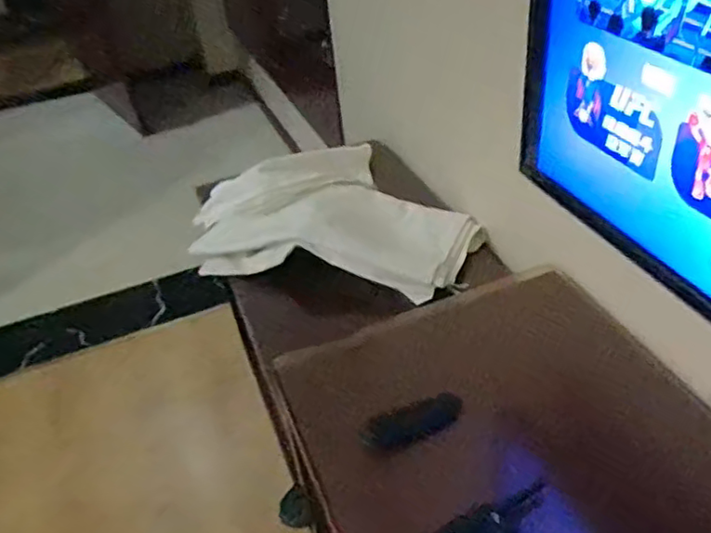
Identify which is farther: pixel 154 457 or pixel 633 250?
pixel 154 457

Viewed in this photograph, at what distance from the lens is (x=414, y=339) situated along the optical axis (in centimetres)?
101.8

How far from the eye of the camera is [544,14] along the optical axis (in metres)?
0.72

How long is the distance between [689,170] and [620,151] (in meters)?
0.09

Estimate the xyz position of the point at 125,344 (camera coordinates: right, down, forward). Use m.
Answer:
(-0.674, 0.230, 1.908)

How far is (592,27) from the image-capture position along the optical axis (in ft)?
2.13

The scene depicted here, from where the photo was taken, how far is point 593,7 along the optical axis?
2.098ft

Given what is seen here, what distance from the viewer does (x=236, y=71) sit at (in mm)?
2683

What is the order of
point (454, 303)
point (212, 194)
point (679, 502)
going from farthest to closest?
point (212, 194), point (454, 303), point (679, 502)

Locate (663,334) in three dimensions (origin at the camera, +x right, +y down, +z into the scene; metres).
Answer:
(0.577, 0.128, 1.158)

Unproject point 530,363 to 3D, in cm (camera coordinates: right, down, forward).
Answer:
(26.4, 14.6, 94.3)

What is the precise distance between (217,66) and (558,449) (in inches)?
85.17

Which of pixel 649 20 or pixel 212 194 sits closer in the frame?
pixel 649 20

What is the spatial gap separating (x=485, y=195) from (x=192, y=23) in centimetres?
139.3

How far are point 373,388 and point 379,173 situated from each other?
0.70m

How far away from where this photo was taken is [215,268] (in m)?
1.33

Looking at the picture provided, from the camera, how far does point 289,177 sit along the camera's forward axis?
1.42m

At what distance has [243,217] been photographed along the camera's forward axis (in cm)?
138.3

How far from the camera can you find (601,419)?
877 millimetres

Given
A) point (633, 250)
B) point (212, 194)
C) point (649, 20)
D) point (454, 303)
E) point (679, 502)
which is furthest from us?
point (212, 194)

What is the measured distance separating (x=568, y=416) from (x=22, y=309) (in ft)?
6.11

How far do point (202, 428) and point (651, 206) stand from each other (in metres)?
1.52

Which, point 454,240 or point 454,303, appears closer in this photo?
point 454,303
